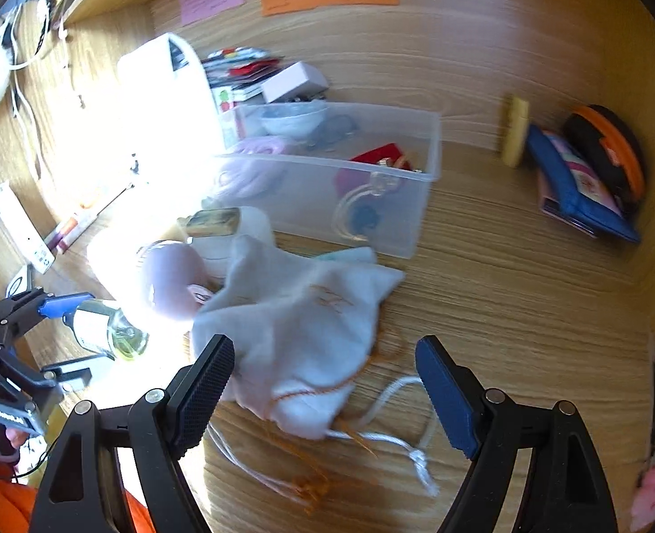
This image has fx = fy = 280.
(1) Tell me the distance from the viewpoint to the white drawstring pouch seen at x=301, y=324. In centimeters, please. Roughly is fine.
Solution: About 13 centimeters.
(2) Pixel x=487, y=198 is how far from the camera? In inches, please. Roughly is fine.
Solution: About 10 inches.
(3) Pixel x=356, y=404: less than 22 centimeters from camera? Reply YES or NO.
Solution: YES.
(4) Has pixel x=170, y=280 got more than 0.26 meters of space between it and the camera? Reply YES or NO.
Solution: NO.
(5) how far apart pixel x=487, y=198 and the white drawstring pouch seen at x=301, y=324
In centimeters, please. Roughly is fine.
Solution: About 25 centimeters.
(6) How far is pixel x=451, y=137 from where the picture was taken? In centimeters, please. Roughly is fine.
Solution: About 36 centimeters.
